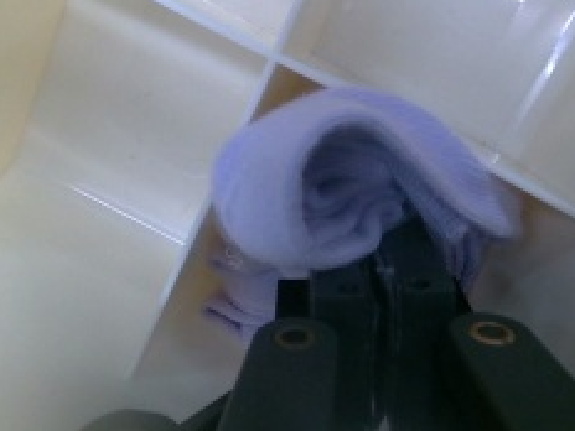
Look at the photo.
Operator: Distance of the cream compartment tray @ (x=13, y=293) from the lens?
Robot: about 0.107 metres
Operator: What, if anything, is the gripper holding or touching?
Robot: It is touching a folded piece of light purple fabric, and seems to be gripping it.
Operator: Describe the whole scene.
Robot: A black gripper reaches in from the bottom of the view and meets a rolled or folded piece of lavender fabric. The fabric sits in one section of a cream-coloured container split up by thin dividers. The other sections in view look empty.
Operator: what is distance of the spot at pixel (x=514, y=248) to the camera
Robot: about 0.091 metres
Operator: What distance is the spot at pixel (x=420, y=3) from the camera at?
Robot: about 0.118 metres
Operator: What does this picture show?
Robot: It shows a dark gripper at a bundle of soft purple cloth inside a pale, divided container.
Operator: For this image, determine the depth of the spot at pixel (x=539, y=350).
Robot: about 0.064 metres
